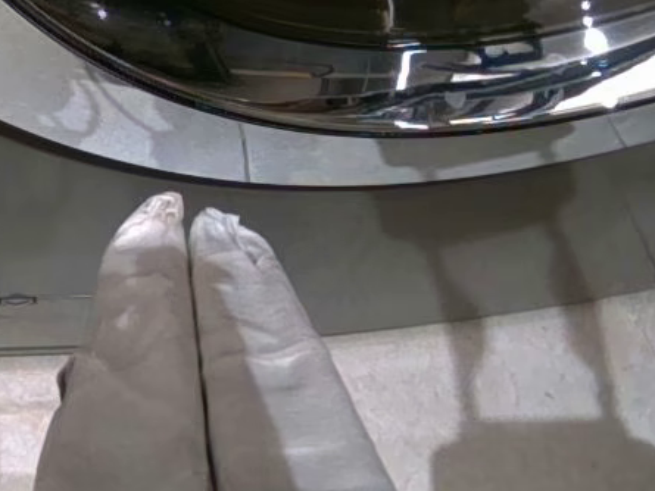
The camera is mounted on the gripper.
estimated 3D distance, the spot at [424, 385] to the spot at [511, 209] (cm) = 23.2
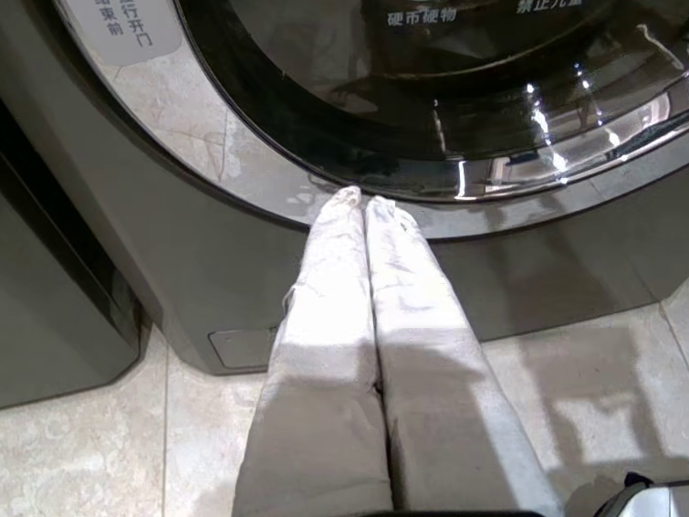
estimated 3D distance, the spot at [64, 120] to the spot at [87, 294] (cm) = 29.8
